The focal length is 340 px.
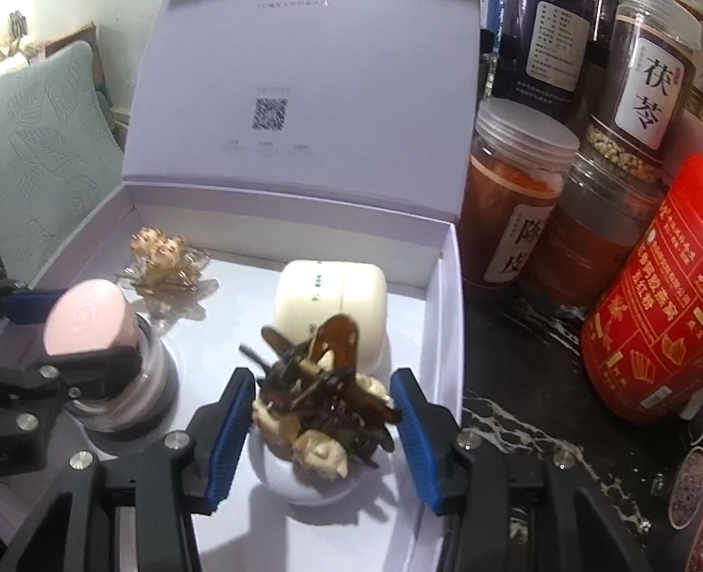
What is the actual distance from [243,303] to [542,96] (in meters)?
0.227

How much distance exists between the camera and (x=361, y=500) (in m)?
0.130

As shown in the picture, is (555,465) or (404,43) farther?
(404,43)

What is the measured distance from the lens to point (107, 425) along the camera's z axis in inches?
4.63

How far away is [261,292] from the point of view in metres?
0.203

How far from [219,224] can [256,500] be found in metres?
0.164

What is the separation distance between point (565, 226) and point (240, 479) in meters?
0.221

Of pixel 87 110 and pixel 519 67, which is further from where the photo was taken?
pixel 87 110

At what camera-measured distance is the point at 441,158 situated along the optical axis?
0.163 metres

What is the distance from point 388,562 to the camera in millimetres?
108

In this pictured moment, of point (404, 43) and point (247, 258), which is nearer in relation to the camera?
point (404, 43)

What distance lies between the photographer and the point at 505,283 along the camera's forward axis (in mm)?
201

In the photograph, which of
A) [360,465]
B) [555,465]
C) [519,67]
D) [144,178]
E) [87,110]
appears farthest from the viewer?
[87,110]

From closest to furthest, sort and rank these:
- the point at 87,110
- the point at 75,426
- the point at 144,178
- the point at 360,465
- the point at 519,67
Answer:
the point at 360,465 < the point at 75,426 < the point at 519,67 < the point at 144,178 < the point at 87,110

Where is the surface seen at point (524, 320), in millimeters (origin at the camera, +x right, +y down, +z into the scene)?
(118, 23, 207)

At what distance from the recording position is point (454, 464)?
0.240 ft

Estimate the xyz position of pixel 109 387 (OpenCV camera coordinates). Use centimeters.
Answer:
(-10.6, 4.6, 11.7)

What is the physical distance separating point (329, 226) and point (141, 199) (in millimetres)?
138

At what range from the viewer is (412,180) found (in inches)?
6.64

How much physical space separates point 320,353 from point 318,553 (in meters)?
0.094

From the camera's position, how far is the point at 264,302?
199 mm

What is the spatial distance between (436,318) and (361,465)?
0.083 meters

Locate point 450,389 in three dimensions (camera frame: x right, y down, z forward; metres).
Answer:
(0.038, 0.039, 0.119)
